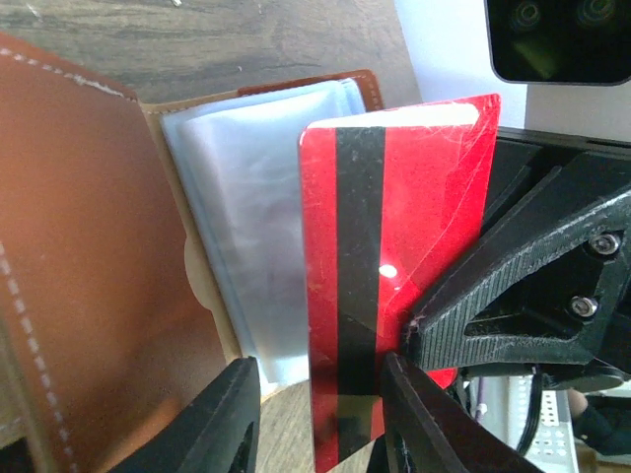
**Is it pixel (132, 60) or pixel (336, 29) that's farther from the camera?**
pixel (336, 29)

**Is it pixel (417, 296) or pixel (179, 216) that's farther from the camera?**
pixel (179, 216)

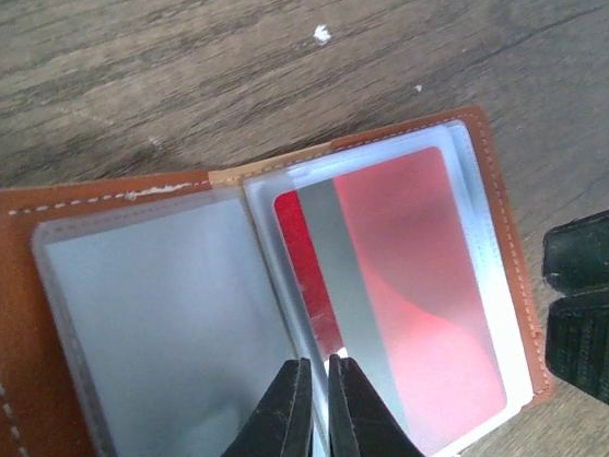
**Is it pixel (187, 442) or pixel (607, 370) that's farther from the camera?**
pixel (187, 442)

